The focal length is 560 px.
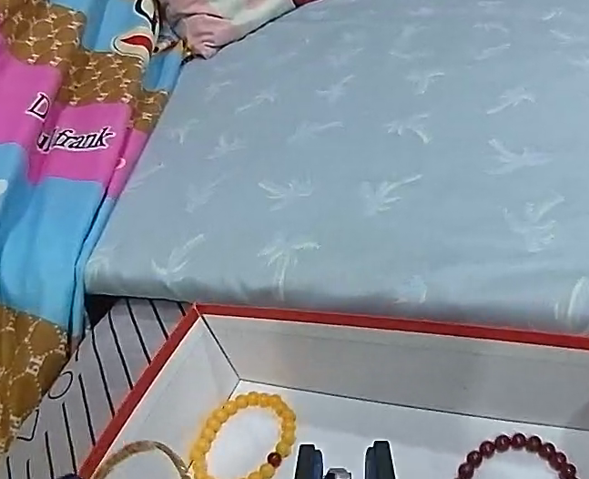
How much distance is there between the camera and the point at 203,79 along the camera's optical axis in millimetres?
711

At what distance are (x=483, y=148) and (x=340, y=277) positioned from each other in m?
0.153

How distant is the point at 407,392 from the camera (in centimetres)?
27.2

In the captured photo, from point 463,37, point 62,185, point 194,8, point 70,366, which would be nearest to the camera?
point 70,366

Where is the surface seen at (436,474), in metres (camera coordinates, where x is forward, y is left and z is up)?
(0.243, -0.066, -0.110)

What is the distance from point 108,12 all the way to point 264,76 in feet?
0.900

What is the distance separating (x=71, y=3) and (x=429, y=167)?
0.548 meters

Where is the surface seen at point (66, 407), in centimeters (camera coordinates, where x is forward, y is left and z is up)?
(36.9, 16.5, -11.4)

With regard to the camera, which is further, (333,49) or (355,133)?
(333,49)

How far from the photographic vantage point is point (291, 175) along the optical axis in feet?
1.434

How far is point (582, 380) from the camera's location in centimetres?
21.5

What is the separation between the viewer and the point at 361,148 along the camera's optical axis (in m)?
0.437

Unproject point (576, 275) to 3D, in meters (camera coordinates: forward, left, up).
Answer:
(0.268, -0.146, -0.015)

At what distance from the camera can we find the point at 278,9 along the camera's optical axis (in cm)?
84.8

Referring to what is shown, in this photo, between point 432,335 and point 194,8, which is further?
point 194,8

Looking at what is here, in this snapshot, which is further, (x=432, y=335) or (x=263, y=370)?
(x=263, y=370)

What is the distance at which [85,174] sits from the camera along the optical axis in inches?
20.07

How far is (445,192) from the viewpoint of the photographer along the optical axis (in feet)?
1.182

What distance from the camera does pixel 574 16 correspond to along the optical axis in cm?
55.9

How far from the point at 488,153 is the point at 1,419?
438mm

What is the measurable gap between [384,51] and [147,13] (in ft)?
1.175

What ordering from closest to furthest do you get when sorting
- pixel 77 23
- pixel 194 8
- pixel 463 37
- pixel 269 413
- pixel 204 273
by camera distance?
pixel 269 413, pixel 204 273, pixel 463 37, pixel 77 23, pixel 194 8

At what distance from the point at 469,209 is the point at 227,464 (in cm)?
20.9
